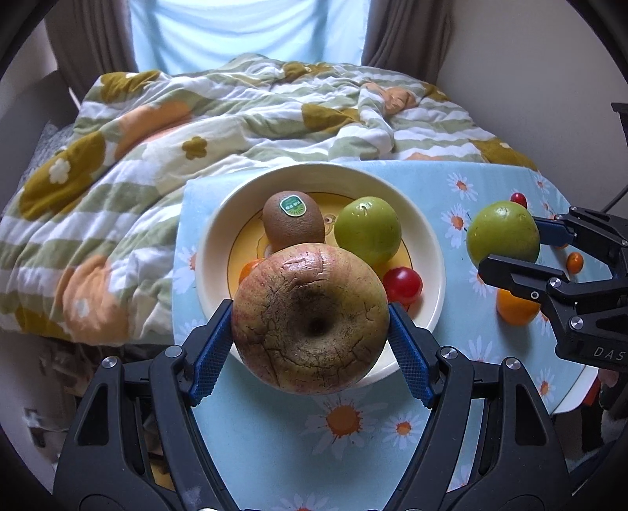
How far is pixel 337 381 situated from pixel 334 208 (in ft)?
0.586

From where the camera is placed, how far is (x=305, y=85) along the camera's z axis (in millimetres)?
808

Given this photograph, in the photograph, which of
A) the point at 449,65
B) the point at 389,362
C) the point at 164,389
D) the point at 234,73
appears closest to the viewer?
the point at 164,389

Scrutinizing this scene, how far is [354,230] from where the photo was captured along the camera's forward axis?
0.174 m

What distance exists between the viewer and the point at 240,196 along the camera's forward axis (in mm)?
208

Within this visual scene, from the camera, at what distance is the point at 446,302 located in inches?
7.88

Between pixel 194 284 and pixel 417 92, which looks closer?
pixel 194 284

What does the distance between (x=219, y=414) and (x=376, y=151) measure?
1.752ft

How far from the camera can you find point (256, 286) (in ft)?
0.296

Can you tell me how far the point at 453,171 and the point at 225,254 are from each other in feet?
1.064

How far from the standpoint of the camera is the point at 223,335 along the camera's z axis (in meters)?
0.091

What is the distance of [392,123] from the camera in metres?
0.719

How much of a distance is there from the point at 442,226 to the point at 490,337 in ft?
0.447

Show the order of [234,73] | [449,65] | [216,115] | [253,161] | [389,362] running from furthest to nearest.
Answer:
1. [449,65]
2. [234,73]
3. [216,115]
4. [253,161]
5. [389,362]

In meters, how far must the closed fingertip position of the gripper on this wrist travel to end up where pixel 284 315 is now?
0.046

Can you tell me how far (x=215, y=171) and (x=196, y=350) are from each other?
0.528 meters

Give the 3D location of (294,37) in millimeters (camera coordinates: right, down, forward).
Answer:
(-103, -1126, 992)

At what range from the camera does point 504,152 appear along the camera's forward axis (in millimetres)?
529

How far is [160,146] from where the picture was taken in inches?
19.25

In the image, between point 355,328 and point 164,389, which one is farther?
point 355,328

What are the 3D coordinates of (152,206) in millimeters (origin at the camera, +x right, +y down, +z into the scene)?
(-372, -78, 468)

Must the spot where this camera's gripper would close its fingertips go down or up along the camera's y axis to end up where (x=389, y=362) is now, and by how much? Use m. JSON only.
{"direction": "down", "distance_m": 0.047}

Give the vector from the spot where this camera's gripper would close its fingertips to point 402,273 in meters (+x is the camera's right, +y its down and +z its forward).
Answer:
(0.070, -0.009, 0.047)

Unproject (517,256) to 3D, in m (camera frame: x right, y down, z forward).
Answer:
(0.114, 0.009, 0.099)

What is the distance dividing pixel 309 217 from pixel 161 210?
1.401 ft

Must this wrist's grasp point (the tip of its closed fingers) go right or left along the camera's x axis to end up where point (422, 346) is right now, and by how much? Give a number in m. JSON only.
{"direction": "right", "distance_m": 0.041}
